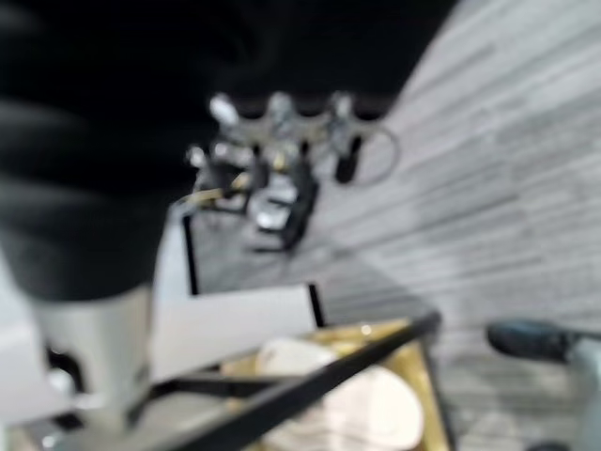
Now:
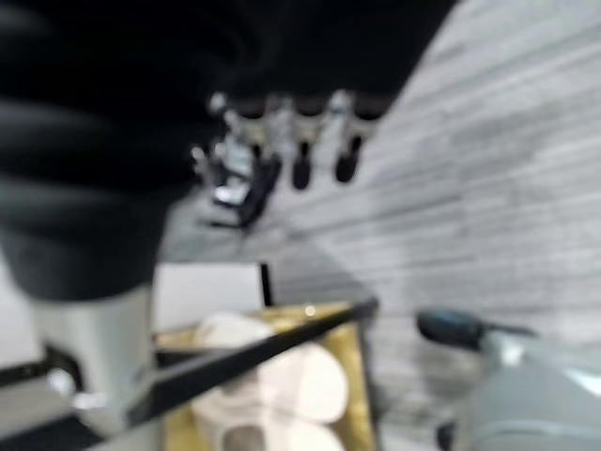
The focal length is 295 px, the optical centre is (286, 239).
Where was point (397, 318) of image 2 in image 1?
[463, 331]
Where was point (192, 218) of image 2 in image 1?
[238, 246]
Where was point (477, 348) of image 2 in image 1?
[564, 360]
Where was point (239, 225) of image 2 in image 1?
[283, 249]
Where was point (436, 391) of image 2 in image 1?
[519, 409]
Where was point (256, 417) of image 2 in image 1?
[327, 444]
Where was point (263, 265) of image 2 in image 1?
[311, 286]
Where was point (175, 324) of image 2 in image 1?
[235, 352]
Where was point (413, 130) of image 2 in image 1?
[453, 134]
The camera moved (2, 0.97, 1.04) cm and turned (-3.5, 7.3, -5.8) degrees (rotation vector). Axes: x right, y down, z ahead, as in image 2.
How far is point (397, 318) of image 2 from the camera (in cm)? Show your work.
In image 1: (463, 331)
Lens distortion: small
Corrected for the turn = (463, 331) rotated by (3.5, -7.3, 5.8) degrees = (404, 321)
Shift in x = 404 − 397 = 7 px, too small to triangulate
Estimated depth ≈ 67.6 cm
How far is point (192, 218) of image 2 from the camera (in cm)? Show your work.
In image 1: (238, 246)
Lens distortion: small
Corrected for the turn = (238, 246) rotated by (3.5, -7.3, 5.8) degrees = (199, 221)
Shift in x = 199 − 192 = 7 px, too small to triangulate
Estimated depth ≈ 114.0 cm
